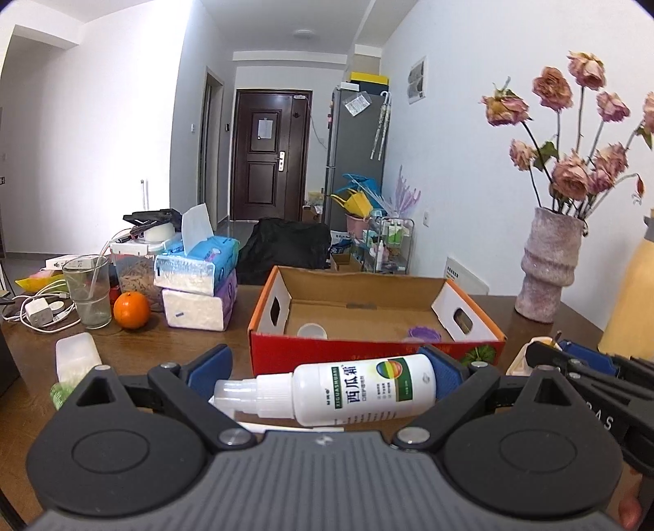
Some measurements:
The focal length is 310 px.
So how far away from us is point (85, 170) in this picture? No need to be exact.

Point (85, 170) sits about 2.2 m away.

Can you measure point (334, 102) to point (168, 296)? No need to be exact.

Roughly 2.8 m in a straight line.

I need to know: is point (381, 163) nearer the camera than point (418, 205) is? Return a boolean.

False

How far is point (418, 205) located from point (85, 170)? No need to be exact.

I'd say 3.0 m.

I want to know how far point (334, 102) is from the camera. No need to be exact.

Looks like 2.7 m.

